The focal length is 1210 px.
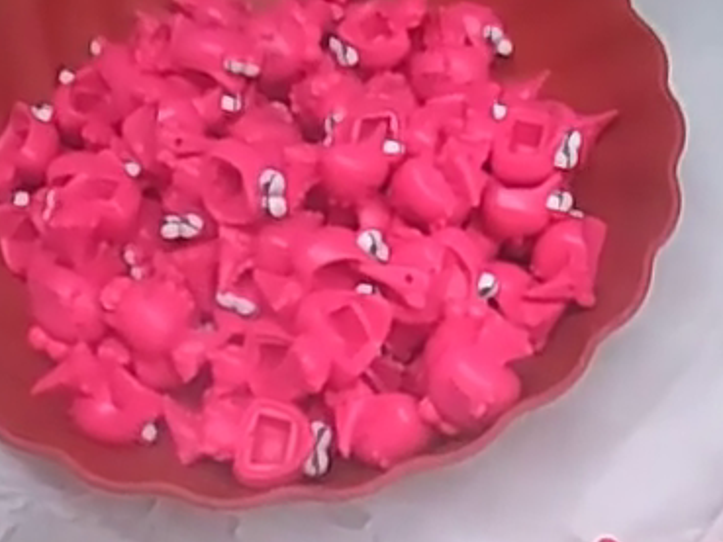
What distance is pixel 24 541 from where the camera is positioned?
359 mm

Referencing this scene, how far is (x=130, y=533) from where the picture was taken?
361mm

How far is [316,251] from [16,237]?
0.118 metres

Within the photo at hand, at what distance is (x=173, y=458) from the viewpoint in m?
0.361

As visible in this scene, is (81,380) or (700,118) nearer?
(81,380)

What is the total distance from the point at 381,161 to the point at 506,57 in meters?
0.098

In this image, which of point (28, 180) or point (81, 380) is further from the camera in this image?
point (28, 180)

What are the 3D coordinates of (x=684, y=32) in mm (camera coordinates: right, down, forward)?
(116, -86, 430)

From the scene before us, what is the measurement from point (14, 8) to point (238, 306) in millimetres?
151

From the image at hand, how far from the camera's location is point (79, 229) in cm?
36.1

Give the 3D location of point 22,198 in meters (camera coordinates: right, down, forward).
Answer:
(-0.113, -0.024, 0.405)

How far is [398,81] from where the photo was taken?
0.420 meters

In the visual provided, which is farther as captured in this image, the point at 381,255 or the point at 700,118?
the point at 700,118

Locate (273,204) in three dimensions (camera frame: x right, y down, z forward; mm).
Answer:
(-25, -19, 345)

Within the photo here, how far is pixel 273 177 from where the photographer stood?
1.123 feet

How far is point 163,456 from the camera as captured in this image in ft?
1.187

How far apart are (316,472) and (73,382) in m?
0.075

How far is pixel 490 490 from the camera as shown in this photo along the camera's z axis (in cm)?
35.2

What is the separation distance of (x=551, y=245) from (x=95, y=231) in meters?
0.138

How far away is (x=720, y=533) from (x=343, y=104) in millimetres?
175

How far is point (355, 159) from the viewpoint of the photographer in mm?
356
